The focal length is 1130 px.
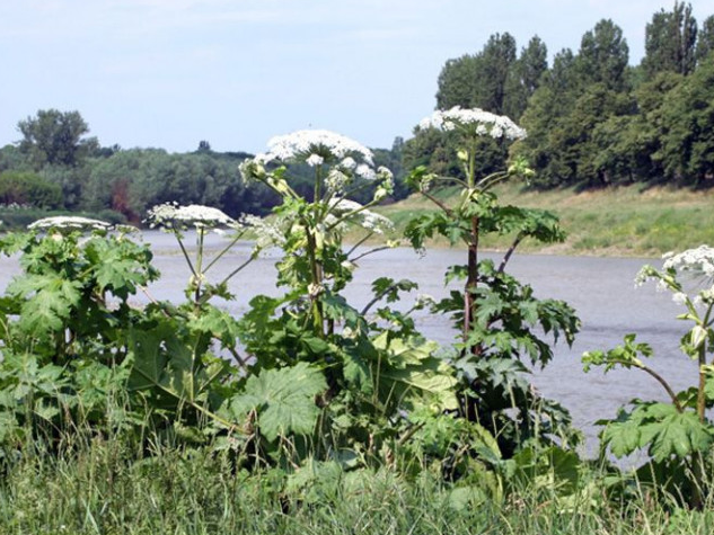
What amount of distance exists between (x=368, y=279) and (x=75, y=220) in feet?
73.9

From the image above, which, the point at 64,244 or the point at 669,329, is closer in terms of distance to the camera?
the point at 64,244

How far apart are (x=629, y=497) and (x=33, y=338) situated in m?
2.77

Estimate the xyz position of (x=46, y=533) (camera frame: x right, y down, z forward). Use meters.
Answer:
(-0.97, 0.83, 3.53)

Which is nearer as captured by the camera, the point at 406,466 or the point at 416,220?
the point at 406,466

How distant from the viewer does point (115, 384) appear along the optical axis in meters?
4.75

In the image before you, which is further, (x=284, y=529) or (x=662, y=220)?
(x=662, y=220)

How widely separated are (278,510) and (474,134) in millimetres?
2644

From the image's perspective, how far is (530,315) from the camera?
17.0 ft

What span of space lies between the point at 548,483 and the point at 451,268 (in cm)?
152

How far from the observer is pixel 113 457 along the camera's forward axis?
3956 millimetres

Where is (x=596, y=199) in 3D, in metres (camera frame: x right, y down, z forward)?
(14.73, -4.17, 69.91)

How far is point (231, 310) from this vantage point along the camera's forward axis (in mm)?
18690

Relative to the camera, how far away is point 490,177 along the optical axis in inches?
226

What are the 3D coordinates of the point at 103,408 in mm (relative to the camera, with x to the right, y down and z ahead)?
(-1073, 596, 4785)

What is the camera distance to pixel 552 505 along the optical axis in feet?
13.0

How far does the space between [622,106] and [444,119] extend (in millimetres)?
72458

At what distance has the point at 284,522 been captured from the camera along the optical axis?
3.83 m

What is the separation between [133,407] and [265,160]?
132 cm

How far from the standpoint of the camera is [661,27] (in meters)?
78.2

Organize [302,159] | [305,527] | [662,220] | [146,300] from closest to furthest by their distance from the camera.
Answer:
[305,527]
[302,159]
[146,300]
[662,220]

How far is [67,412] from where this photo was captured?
433cm

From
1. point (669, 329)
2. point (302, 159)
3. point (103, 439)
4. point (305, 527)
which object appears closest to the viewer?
point (305, 527)
